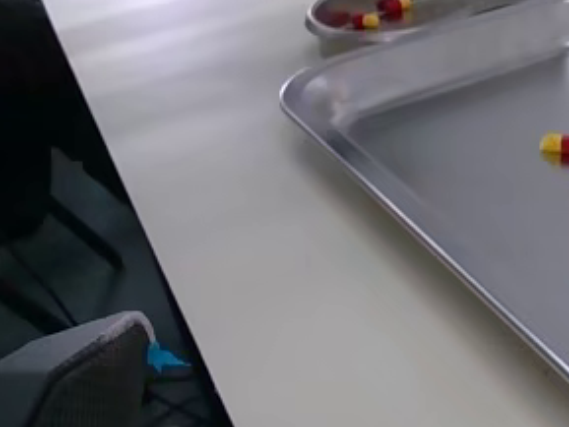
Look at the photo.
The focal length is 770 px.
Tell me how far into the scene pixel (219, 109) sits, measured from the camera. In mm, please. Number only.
443
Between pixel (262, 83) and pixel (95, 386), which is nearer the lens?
pixel (95, 386)
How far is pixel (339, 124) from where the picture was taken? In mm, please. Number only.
374
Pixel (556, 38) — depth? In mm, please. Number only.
414
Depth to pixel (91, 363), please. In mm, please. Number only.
83
